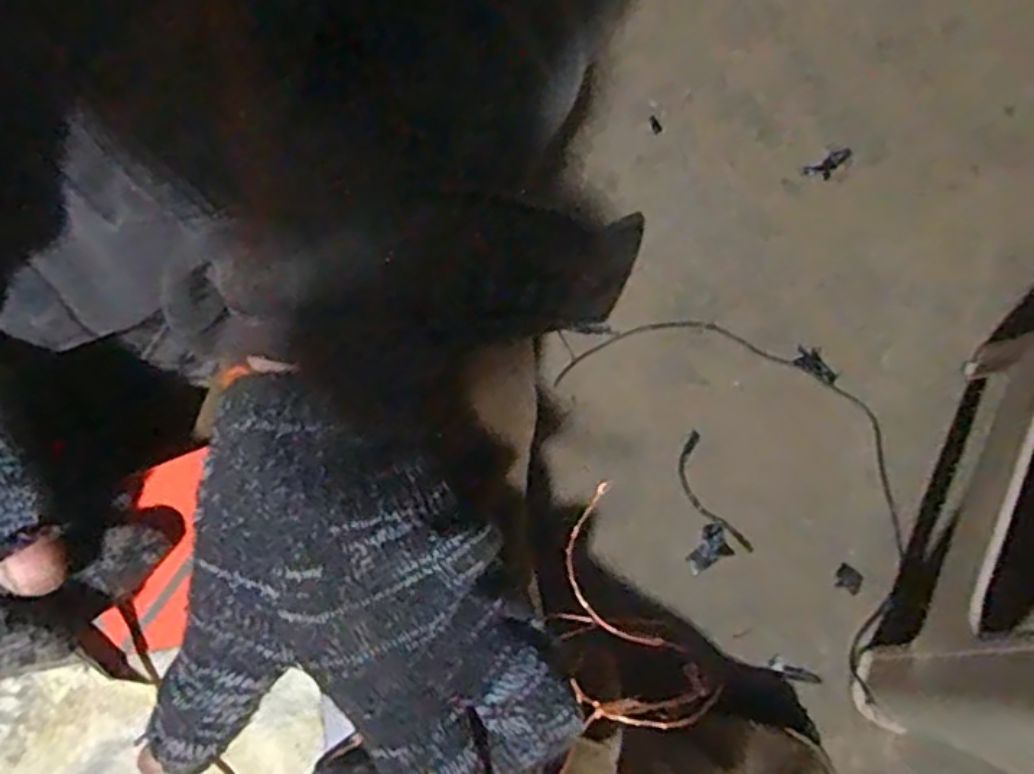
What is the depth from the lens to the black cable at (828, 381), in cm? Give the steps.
Edge pixels: (553, 380), (866, 688)
Real size across the view: about 39.3 cm
Size in the image = sqrt((866 - 553)^2 + (688 - 380)^2) = 439 px
Focal length: about 810 px
Distance = focal length * real size / size in the image = 810 * 39.3 / 439 = 72.5 cm
